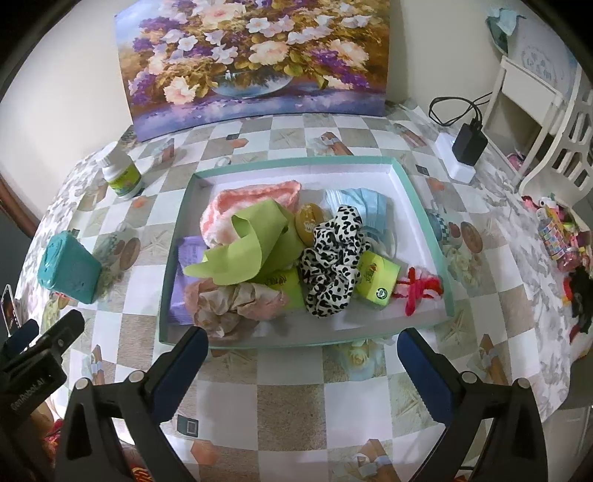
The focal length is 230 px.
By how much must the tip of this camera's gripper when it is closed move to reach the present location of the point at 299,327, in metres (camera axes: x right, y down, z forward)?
(-0.002, 0.026, 0.081)

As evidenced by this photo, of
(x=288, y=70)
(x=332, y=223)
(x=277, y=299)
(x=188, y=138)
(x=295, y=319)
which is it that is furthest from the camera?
(x=188, y=138)

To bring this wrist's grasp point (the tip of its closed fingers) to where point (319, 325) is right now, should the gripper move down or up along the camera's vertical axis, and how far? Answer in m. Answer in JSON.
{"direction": "down", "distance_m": 0.025}

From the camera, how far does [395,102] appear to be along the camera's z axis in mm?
442

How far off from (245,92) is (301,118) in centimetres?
13.2

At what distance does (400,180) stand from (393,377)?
0.805ft

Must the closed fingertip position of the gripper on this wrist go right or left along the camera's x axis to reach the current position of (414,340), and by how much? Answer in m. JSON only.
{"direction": "right", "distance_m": 0.050}

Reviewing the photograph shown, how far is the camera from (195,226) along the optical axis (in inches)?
10.54

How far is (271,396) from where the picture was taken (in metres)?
0.180

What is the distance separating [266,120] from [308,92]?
10.6cm

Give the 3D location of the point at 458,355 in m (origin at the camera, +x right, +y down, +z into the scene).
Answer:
(0.173, 0.103, 0.190)

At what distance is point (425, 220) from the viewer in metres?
0.234

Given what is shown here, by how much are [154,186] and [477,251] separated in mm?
519

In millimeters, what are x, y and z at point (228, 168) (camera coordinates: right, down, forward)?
(-98, -126, 283)

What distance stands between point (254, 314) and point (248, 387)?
0.265 feet

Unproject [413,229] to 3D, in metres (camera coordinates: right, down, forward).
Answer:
(0.140, -0.039, 0.257)

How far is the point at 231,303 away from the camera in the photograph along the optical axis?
16.0cm

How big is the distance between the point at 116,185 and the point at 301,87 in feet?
1.280

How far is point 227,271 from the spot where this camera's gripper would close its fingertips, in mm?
87

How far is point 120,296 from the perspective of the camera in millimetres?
229

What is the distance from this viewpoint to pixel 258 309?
161mm

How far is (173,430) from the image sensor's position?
15.4 cm

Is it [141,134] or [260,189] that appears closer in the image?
[260,189]

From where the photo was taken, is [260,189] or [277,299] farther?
[260,189]

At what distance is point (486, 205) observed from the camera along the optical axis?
11.31 inches

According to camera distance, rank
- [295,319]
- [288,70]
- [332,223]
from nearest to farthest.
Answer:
1. [332,223]
2. [295,319]
3. [288,70]

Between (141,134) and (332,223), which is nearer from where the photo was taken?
(332,223)
